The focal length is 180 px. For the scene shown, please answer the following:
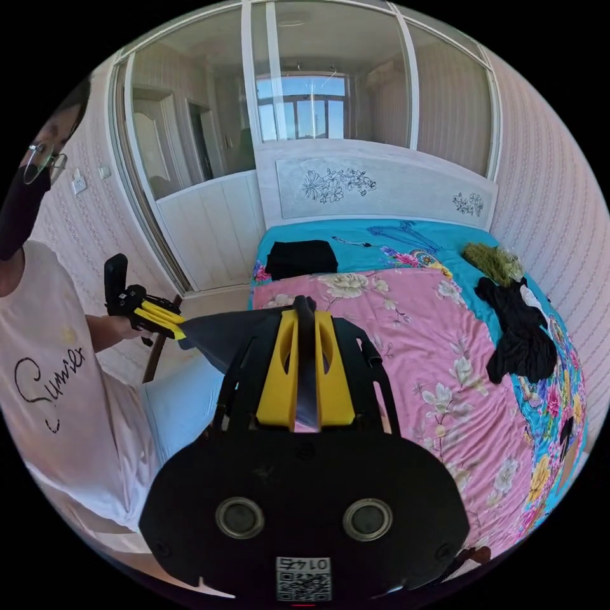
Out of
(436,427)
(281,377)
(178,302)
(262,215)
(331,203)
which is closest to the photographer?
(281,377)

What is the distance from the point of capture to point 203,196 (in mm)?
846

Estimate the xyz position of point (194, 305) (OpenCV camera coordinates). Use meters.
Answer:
(-0.990, -0.057, 1.389)

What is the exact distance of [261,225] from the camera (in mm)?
1047

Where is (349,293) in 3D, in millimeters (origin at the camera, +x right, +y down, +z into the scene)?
(142, -61, 568)

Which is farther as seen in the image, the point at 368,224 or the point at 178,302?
the point at 178,302

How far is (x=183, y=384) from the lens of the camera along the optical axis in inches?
14.41

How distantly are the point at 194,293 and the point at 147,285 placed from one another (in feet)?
1.531

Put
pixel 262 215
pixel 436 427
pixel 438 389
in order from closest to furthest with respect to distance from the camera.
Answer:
pixel 436 427 → pixel 438 389 → pixel 262 215

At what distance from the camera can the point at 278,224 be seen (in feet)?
2.981

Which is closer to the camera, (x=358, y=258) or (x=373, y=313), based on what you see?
(x=373, y=313)

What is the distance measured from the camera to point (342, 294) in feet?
1.845

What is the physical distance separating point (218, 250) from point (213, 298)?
44.7 cm

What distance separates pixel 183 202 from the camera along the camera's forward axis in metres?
0.839

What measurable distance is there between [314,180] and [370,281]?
60.2 cm

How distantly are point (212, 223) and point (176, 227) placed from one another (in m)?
0.283

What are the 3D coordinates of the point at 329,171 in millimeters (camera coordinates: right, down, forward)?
(116, -699, 726)

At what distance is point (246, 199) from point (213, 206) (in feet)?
0.716

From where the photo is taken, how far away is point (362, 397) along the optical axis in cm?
6.5

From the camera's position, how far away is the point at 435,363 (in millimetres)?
389

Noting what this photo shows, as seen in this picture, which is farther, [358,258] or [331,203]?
[331,203]

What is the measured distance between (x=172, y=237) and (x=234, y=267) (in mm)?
530

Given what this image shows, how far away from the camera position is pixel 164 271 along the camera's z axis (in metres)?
1.146
